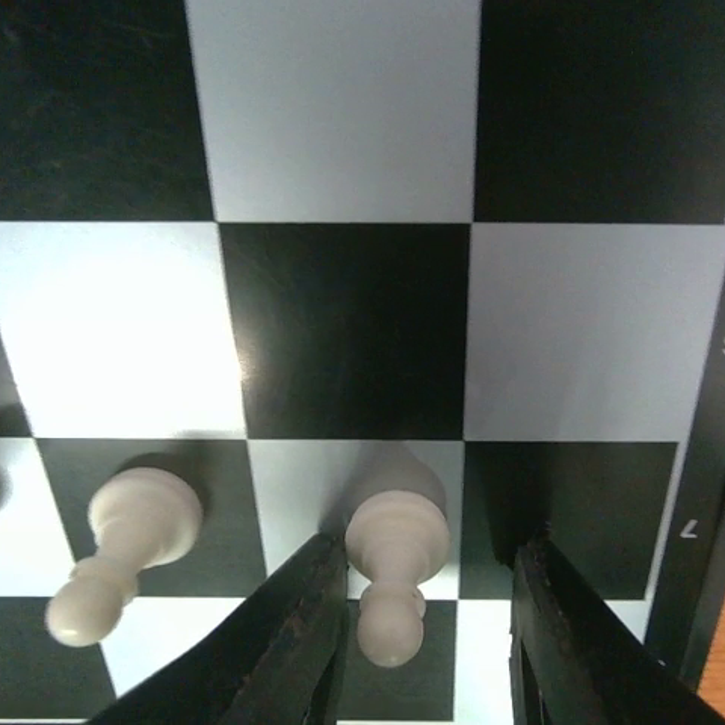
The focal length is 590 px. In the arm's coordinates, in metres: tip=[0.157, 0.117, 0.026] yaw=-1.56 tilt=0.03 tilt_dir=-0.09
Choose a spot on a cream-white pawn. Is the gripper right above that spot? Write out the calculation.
Cream-white pawn: at (147, 512)
Where the gripper would land: (437, 565)
Error right in the picture ≈ -0.042 m
Error up in the picture ≈ 0.015 m
Picture right, in the arm's axes = (cos(yaw), sin(yaw)) = (cos(-1.56), sin(-1.56)) = (0.011, -1.000)
Picture up, in the arm's axes = (-sin(yaw), cos(yaw)) = (1.000, 0.011)
Move = error right × picture right + error up × picture up = -0.042 × (0.011, -1.000) + 0.015 × (1.000, 0.011) = (0.015, 0.042) m
Goal = tip + move = (0.157, 0.117) + (0.015, 0.042) = (0.172, 0.159) m
Distance to move = √(0.015² + 0.042²) = 0.045 m
Lined up (within 0.02 m)? 0.045 ≥ 0.02, so no
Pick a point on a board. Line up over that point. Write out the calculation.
Board: at (268, 242)
Where the gripper would land: (437, 565)
Error right in the picture ≈ -0.021 m
Error up in the picture ≈ 0.053 m
Picture right, in the arm's axes = (cos(yaw), sin(yaw)) = (cos(-1.56), sin(-1.56)) = (0.011, -1.000)
Picture up, in the arm's axes = (-sin(yaw), cos(yaw)) = (1.000, 0.011)
Move = error right × picture right + error up × picture up = -0.021 × (0.011, -1.000) + 0.053 × (1.000, 0.011) = (0.053, 0.022) m
Goal = tip + move = (0.157, 0.117) + (0.053, 0.022) = (0.210, 0.139) m
Distance to move = √(0.053² + 0.022²) = 0.057 m
Already lined up (within 0.02 m)? 0.057 ≥ 0.02, so no
